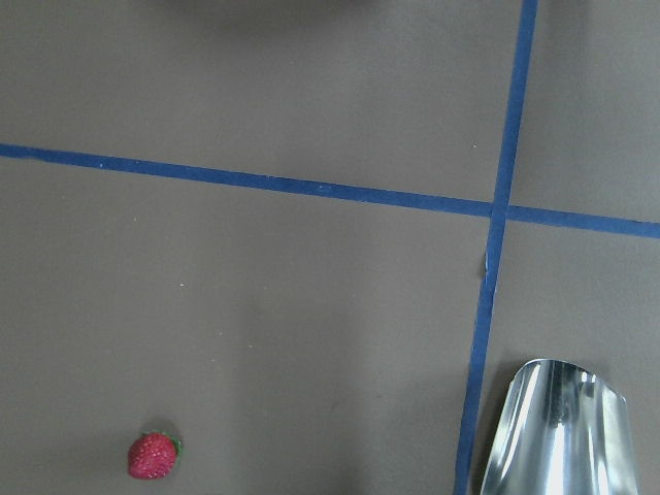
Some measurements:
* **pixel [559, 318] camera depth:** 32 centimeters
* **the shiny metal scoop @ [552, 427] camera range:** 31 centimeters
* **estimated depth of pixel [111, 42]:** 35 centimeters
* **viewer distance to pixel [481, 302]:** 33 centimeters
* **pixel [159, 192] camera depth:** 35 centimeters
